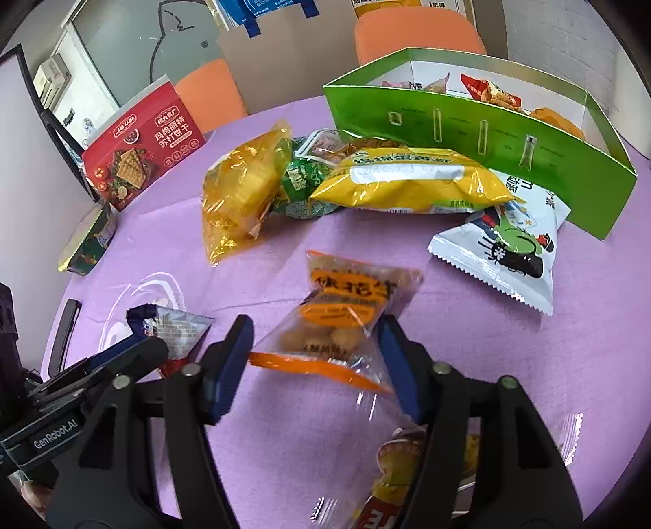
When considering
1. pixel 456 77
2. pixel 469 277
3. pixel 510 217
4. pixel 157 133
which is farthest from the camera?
pixel 157 133

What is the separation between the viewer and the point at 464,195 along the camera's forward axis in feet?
0.339

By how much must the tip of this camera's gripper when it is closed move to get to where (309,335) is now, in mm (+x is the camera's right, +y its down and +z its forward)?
(-3, -1, -23)

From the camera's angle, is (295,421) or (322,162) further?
(322,162)

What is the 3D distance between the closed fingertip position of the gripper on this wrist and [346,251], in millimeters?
55

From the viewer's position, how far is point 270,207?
158 mm

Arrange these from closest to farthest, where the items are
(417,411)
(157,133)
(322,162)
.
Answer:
(417,411)
(322,162)
(157,133)

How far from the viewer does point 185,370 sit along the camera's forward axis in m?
0.072

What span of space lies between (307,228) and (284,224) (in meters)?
0.022

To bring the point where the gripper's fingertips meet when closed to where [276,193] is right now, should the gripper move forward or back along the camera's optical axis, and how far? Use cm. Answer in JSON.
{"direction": "forward", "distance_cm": 2.1}

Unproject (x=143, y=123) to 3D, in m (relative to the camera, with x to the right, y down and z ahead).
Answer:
(-0.292, -0.225, 0.307)

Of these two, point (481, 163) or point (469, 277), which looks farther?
point (481, 163)

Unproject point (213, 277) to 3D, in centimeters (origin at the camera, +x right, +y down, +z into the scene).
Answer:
(-8.0, 1.7, 18.5)

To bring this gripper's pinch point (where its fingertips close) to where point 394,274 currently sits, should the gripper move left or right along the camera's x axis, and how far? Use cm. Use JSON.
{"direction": "right", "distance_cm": 4.2}

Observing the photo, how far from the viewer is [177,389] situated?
6.2 cm

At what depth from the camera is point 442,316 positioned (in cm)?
11.8

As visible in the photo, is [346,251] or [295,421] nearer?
[295,421]

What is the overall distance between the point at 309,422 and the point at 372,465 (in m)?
0.040

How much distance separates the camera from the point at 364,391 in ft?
0.357

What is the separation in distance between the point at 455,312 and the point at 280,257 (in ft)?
0.393

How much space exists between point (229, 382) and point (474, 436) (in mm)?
111

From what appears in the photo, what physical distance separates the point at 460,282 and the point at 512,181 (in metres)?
0.076

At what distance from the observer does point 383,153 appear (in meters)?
0.143

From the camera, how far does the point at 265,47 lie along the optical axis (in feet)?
1.712

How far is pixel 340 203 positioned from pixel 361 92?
0.400ft

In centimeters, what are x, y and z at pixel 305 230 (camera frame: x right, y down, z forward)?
(-0.7, -1.8, 18.4)

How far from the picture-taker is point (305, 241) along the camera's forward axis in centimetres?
17.7
